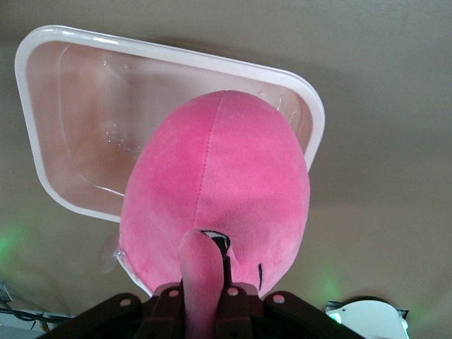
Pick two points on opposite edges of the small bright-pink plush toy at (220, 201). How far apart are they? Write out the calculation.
True span ≈ 14.8 cm
Edge pixels: (136, 275), (295, 137)
Span in the image = sqrt((295 - 136)^2 + (275 - 137)^2) = 211 px
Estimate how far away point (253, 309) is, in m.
0.110
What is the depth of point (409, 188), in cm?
47.0
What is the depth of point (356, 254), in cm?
56.0
